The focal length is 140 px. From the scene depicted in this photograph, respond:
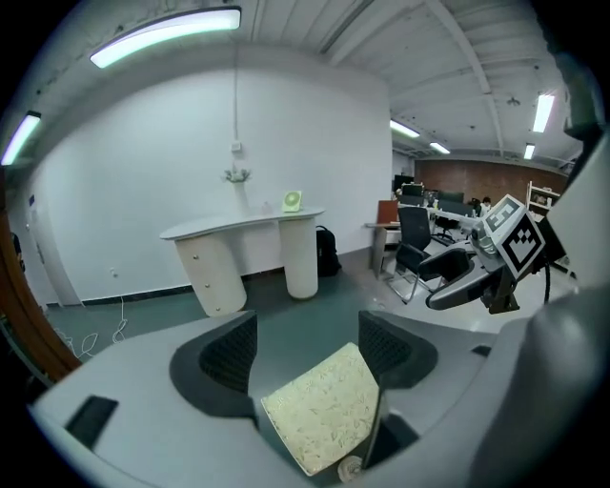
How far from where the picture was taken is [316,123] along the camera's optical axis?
148.7cm

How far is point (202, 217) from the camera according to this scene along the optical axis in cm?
136.0

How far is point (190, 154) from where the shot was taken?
43.42 inches

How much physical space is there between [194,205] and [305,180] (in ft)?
4.271

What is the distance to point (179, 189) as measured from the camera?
1171mm

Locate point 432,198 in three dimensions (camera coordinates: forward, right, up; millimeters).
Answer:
(3694, 3928, 1365)

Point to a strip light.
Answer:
(167, 33)

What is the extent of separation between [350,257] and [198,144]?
8.285 ft

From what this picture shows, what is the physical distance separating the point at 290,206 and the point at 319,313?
0.986 metres

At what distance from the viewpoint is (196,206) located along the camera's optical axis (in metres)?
1.301

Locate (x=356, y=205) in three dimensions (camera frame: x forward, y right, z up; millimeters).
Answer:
(2098, 720, 547)

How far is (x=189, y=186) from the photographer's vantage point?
1.206m

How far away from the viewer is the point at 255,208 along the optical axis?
5.089 ft

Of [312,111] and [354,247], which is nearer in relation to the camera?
[312,111]

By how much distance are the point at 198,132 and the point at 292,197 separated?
1281mm

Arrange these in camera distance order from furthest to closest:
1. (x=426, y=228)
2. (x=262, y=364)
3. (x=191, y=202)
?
(x=426, y=228) → (x=191, y=202) → (x=262, y=364)

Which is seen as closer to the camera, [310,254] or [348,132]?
[310,254]

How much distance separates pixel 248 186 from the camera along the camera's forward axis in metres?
1.453
